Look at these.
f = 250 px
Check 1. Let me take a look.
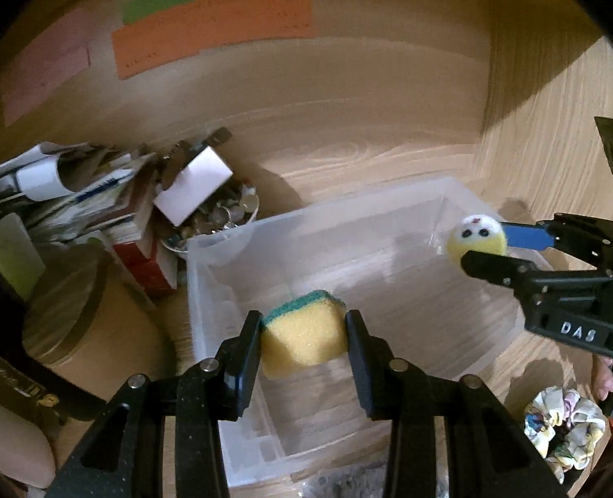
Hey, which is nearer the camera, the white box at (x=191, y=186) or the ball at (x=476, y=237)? The ball
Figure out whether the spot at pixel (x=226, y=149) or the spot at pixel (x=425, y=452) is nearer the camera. The spot at pixel (x=425, y=452)
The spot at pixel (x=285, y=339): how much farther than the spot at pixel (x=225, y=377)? About 31 mm
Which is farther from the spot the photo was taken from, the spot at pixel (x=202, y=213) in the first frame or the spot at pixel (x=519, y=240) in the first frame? The spot at pixel (x=202, y=213) in the first frame
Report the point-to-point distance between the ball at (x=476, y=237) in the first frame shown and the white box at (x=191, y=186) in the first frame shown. About 224 mm
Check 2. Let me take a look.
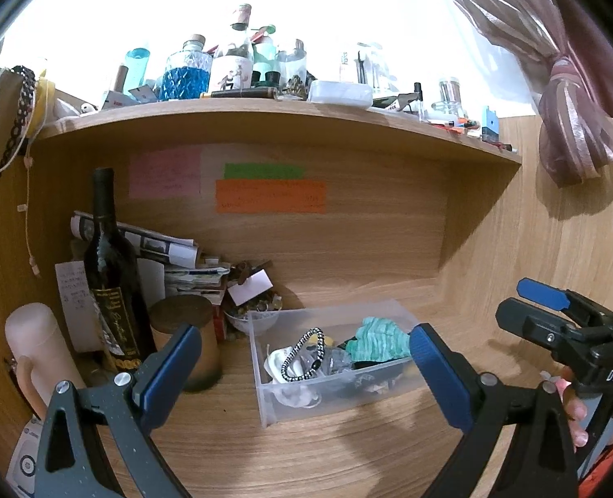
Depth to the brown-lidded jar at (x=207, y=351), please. About 280 mm
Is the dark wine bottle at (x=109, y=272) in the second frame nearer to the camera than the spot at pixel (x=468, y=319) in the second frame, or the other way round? The dark wine bottle at (x=109, y=272) in the second frame
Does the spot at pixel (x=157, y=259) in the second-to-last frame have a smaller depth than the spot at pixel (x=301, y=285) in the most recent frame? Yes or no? Yes
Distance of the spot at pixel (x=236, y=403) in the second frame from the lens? About 271 mm
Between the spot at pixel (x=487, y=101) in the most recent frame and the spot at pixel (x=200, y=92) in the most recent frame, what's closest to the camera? The spot at pixel (x=200, y=92) in the most recent frame
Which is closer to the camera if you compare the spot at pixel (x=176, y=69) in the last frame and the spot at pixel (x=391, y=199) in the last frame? The spot at pixel (x=176, y=69) in the last frame
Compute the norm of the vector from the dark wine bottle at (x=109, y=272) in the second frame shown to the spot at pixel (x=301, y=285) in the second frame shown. About 365 mm
